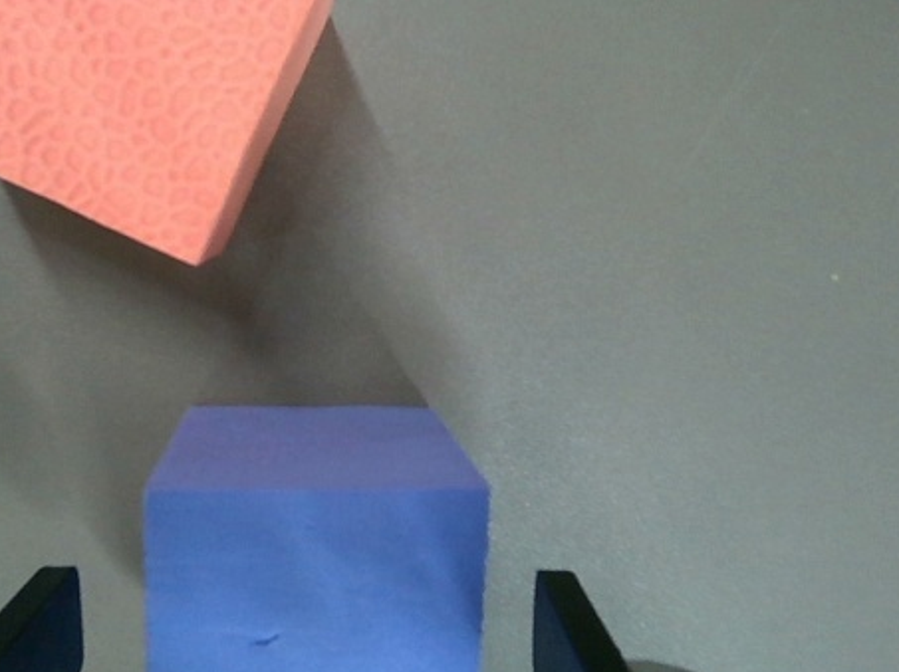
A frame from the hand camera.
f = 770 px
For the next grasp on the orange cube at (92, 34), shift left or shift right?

Left, as far as I can tell.

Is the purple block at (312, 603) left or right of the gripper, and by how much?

About 0.3 centimetres to the right, I think.

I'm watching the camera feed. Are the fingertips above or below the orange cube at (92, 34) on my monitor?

The fingertips appear below the orange cube at (92, 34) in the picture.

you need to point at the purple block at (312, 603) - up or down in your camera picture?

I'd say up.

